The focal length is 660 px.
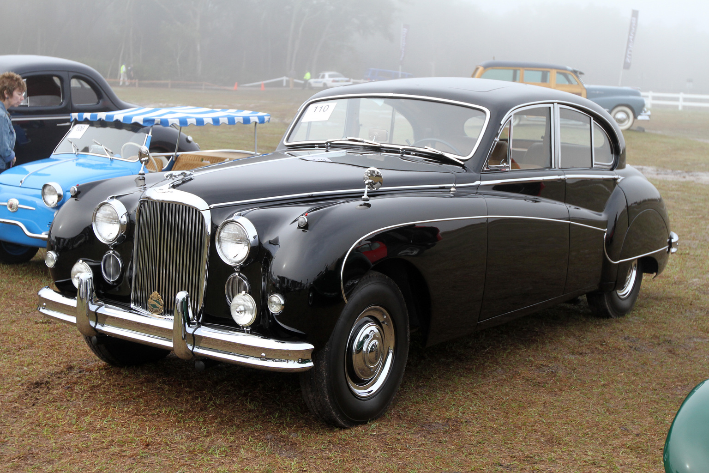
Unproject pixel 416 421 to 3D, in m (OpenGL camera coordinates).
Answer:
(0.32, -0.95, -3.38)

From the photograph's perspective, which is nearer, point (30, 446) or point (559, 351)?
point (30, 446)

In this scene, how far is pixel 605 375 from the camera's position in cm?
409

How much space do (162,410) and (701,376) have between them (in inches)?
128

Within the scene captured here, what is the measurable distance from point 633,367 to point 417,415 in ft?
5.46

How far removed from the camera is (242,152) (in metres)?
7.07

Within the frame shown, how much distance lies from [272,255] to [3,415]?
5.31 feet

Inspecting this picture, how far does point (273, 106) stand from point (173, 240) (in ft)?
86.2

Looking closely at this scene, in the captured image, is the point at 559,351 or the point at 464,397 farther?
the point at 559,351

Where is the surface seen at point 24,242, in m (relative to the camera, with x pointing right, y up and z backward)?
(-2.86, -0.05, -5.71)

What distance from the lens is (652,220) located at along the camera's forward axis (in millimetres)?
5277

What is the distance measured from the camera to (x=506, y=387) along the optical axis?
3.86m

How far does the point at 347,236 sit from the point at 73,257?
1591 mm

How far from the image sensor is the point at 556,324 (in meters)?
5.14

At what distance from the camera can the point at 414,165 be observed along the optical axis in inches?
156

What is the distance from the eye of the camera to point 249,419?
10.9 ft

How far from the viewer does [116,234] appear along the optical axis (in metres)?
3.41

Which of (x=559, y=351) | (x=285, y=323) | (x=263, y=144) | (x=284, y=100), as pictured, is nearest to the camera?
(x=285, y=323)

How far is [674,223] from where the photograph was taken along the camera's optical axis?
9133mm

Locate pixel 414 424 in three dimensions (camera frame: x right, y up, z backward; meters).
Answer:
(0.30, -0.95, -3.34)

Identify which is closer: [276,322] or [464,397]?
[276,322]

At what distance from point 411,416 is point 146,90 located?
3760cm

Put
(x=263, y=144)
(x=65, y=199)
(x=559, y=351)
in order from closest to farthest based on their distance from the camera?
(x=559, y=351) → (x=65, y=199) → (x=263, y=144)
